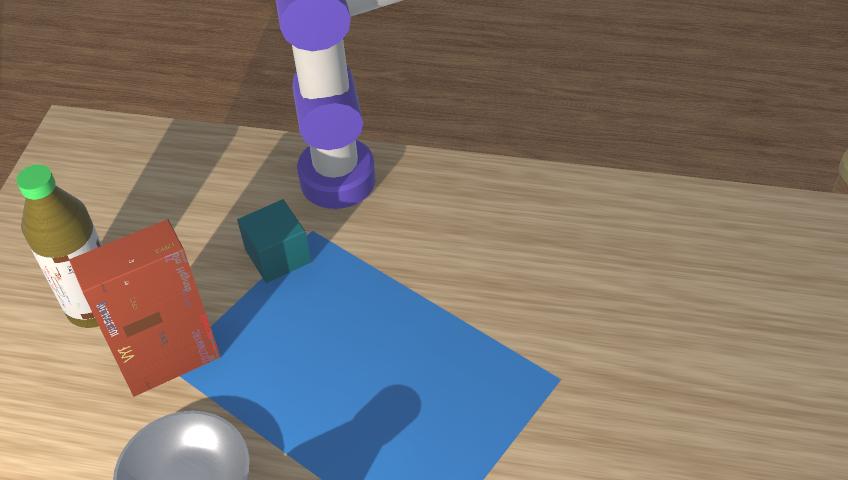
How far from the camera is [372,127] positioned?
2.20 m

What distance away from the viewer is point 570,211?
3.601 ft

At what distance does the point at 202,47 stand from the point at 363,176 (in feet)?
4.66

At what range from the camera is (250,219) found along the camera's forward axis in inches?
40.72

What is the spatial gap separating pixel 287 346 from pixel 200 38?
1573 mm

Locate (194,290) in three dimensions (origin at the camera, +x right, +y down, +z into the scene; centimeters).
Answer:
(-20.4, 4.5, 90.4)

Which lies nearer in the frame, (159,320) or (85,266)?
(85,266)

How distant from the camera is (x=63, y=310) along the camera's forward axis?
101.3 centimetres

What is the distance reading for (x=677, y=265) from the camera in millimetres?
1047

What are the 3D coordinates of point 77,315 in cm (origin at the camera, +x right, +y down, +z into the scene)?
(-34.2, 7.4, 100.3)

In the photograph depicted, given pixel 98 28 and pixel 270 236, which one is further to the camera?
pixel 98 28

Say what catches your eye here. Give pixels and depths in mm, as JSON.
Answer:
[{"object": "box", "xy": [147, 306], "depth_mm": 888}, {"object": "cube", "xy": [274, 240], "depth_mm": 1016}]

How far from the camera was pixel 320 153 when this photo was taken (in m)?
1.07

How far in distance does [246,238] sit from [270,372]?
0.474 feet

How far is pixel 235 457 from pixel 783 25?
1908 mm

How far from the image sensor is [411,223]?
3.588 feet

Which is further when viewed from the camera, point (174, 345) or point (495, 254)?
point (495, 254)

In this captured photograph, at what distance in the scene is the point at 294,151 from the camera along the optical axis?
1.17 m
